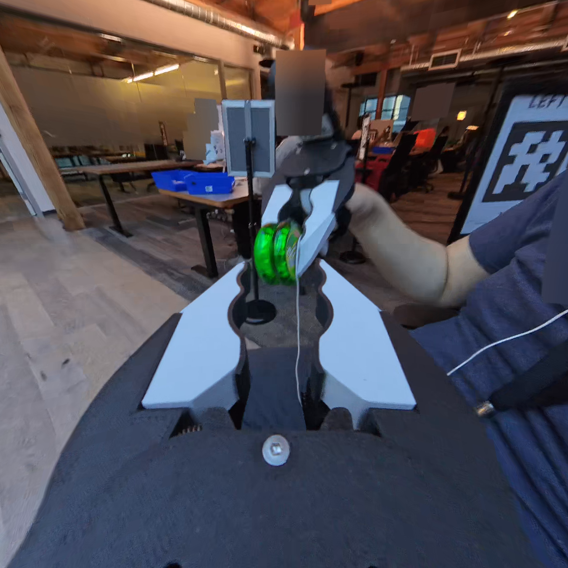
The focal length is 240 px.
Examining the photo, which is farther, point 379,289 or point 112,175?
point 112,175

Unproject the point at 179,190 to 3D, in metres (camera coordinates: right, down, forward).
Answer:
(-0.713, -0.642, 1.629)

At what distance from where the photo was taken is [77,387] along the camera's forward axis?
3.646 ft

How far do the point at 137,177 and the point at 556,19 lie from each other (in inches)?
285.25

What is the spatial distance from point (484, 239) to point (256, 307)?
1326mm

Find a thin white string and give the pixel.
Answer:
[298, 332]

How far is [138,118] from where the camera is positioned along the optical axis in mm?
4273

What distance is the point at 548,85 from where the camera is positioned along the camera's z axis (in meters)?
0.424

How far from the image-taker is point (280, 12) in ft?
15.796

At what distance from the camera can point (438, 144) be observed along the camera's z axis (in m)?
4.420

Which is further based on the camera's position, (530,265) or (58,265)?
(58,265)

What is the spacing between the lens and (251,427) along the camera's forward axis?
0.482 metres

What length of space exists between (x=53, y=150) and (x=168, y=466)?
5.420m

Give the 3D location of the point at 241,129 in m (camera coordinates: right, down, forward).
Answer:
(-0.191, -0.702, 1.082)

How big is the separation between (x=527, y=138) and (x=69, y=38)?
18.241 ft

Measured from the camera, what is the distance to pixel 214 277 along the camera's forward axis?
6.311 feet

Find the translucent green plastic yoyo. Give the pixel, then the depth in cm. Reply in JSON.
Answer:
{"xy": [276, 253], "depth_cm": 19.3}

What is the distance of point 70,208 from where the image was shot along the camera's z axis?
2906mm

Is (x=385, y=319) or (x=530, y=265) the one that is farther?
(x=530, y=265)
